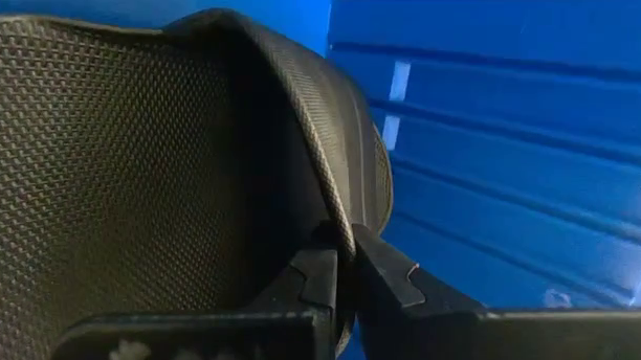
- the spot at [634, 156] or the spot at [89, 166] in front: the spot at [89, 166]
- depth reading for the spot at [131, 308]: 12.4 centimetres
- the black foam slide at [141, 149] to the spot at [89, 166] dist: 1.7 centimetres
